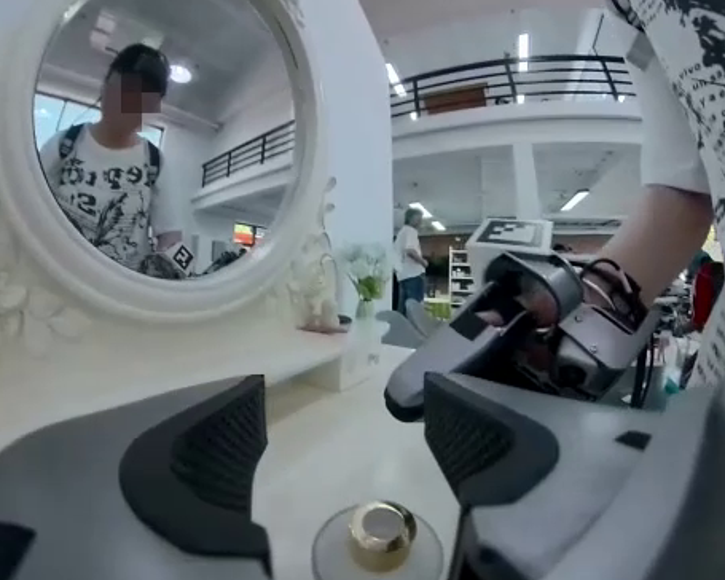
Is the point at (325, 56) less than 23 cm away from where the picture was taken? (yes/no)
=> no
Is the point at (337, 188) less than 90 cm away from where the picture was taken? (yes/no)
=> yes
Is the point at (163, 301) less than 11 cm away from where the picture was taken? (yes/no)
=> no
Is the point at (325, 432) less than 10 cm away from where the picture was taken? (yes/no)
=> no
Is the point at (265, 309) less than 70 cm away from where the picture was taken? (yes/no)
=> yes
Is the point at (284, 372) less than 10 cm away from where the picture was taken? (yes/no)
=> no
